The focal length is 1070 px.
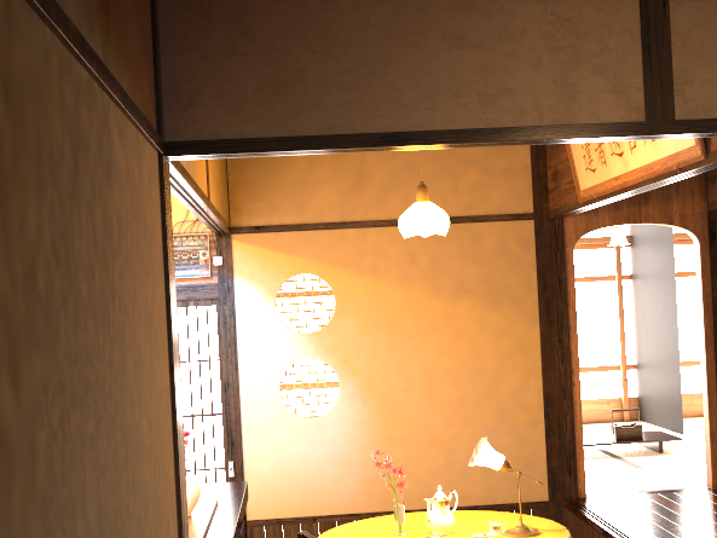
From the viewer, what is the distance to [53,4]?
193 centimetres

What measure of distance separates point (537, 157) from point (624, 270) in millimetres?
9147

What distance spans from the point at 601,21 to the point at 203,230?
14.0 feet

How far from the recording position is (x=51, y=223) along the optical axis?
1875 mm

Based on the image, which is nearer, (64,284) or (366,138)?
(64,284)

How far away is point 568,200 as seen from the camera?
7.09m

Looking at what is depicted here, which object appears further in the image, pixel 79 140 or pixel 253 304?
pixel 253 304

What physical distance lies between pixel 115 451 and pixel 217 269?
5123 millimetres

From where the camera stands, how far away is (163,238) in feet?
11.6

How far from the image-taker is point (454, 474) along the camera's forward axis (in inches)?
296

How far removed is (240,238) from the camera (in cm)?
750

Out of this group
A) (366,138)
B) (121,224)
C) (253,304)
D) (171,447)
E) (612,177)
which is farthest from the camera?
(253,304)

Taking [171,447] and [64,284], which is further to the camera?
[171,447]

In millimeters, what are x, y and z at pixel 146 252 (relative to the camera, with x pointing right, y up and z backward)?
(-614, 49, -3114)

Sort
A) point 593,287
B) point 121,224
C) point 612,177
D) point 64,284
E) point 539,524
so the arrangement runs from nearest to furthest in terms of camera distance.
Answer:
point 64,284 → point 121,224 → point 539,524 → point 612,177 → point 593,287

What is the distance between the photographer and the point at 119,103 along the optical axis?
267 cm

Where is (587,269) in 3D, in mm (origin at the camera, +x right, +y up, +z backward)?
(3463, -3, -16244)

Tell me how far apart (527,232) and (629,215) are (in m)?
0.75

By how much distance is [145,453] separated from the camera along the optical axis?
2855 mm

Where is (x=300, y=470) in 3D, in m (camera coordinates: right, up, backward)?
(-0.41, -1.42, -7.47)

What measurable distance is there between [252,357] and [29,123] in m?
5.78

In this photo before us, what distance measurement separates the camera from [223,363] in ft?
24.4

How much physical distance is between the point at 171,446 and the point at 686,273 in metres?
9.59
